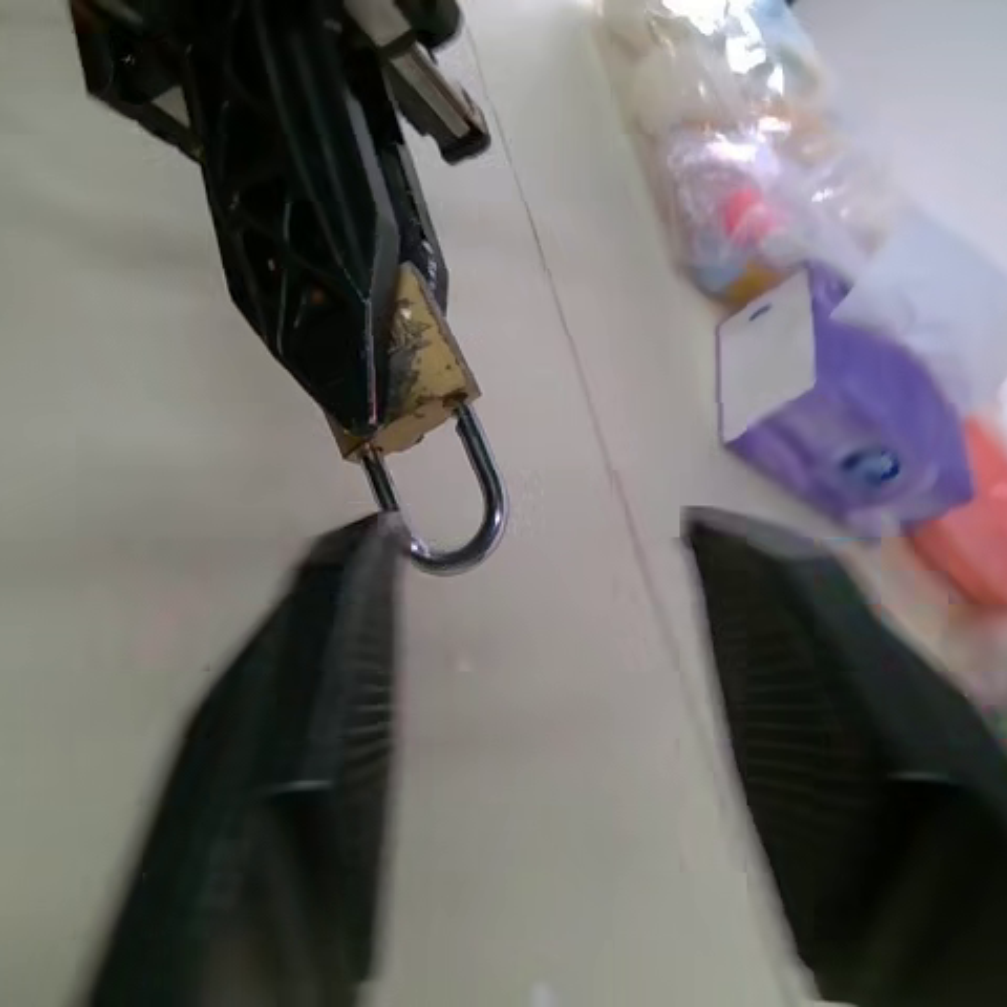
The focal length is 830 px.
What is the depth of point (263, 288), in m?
0.13
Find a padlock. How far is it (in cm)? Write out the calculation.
Position in the image: (433, 387)
Endpoints: (352, 458), (477, 395)
Span in pixels = sqrt((477 - 352)**2 + (458 - 395)**2) = 140 px
True span ~ 2.4 cm
Depth = focal length * true span / span in pixels = 830 * 2.4 / 140 = 14.2 cm
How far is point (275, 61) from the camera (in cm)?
12.7
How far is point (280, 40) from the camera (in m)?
0.13
